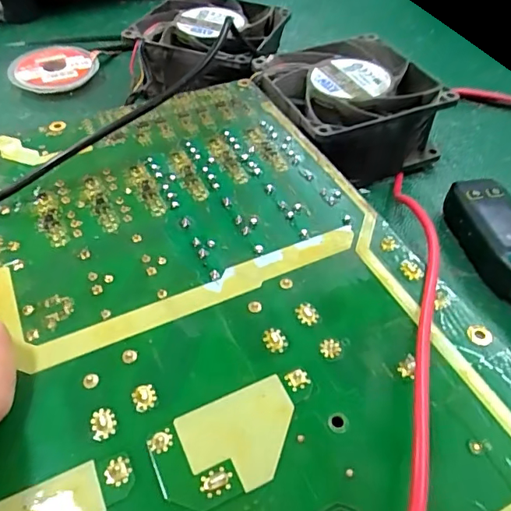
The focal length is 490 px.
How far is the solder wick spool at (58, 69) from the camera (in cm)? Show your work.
Edge pixels: (7, 69), (99, 68)
Actual size ≈ 5.9 cm
Apparent size = sqrt((99 - 7)^2 + (69 - 68)^2) = 92 px
Depth = focal length * actual size / apparent size = 490 * 5.9 / 92 = 31.4 cm
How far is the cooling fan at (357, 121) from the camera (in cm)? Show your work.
Edge pixels: (309, 47), (426, 166)
Actual size ≈ 9.2 cm
Apparent size = sqrt((426 - 309)^2 + (166 - 47)^2) = 167 px
Depth = focal length * actual size / apparent size = 490 * 9.2 / 167 = 27.0 cm
